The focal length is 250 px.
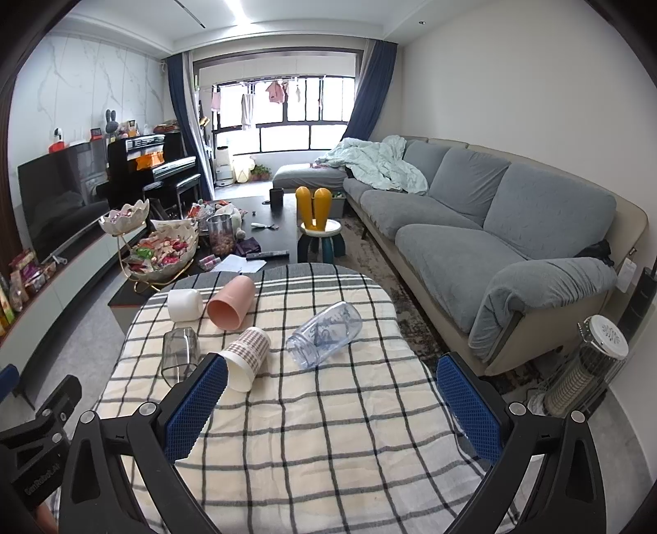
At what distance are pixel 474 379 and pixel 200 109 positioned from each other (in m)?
4.838

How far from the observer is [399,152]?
240.5 centimetres

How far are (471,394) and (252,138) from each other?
504.1cm

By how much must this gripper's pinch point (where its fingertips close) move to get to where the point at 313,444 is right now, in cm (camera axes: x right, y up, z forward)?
(-2.4, -17.7, 15.7)

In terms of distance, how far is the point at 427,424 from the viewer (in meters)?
0.305

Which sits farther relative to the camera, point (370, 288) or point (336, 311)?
point (370, 288)

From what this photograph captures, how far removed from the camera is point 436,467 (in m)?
0.245

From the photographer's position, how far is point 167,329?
445mm

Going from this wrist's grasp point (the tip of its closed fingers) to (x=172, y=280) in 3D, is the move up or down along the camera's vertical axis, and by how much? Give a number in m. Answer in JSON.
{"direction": "up", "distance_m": 0.044}

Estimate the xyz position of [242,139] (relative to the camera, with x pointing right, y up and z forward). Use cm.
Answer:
(-167.2, 268.3, 399.4)

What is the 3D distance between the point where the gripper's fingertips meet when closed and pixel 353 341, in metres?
0.330

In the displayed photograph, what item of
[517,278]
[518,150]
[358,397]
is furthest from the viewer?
[518,150]

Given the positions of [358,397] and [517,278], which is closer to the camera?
[358,397]

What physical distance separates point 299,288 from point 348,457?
0.390 meters

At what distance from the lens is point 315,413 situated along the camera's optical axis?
1.074 feet

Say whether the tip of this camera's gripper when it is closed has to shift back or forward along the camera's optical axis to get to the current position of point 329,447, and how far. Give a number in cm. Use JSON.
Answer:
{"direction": "forward", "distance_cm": 15.4}

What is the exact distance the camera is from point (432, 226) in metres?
1.193

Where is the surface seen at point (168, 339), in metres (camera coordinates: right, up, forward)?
(-0.275, -0.096, 0.355)

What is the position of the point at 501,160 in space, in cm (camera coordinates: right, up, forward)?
(111.4, 80.4, 124.1)

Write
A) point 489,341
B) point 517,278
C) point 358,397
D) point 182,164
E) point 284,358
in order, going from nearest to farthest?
point 358,397 → point 284,358 → point 517,278 → point 489,341 → point 182,164

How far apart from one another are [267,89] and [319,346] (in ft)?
14.160

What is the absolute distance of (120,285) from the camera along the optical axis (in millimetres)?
1431

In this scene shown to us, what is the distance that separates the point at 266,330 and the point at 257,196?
1450 millimetres

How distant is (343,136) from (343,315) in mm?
3311

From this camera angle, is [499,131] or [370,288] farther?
[499,131]

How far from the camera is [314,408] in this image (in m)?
0.334

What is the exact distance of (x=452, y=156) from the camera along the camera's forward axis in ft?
5.497
